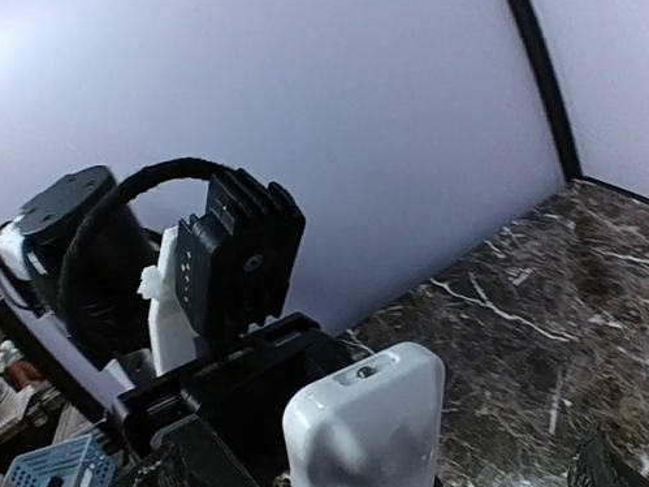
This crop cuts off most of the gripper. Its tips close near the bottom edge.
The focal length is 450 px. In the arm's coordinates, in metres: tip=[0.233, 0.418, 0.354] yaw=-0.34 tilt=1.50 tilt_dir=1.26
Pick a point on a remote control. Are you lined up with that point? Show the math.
Remote control: at (366, 448)
Going straight down, the gripper lands: below the image
Gap right in the image ≈ -0.003 m
Gap up in the image ≈ 0.008 m
Image right, in the arm's axes = (cos(yaw), sin(yaw)) = (cos(-0.34), sin(-0.34)) = (0.943, -0.333)
Image up, in the arm's axes = (-sin(yaw), cos(yaw)) = (0.333, 0.943)
Move = gap right × image right + gap up × image up = -0.003 × (0.943, -0.333) + 0.008 × (0.333, 0.943) = (0.000, 0.009) m
Goal = tip + move = (0.233, 0.418) + (0.000, 0.009) = (0.233, 0.427) m
Distance to move = √(0.000² + 0.009²) = 0.009 m
Lined up (within 0.02 m)? 0.009 < 0.02, so yes
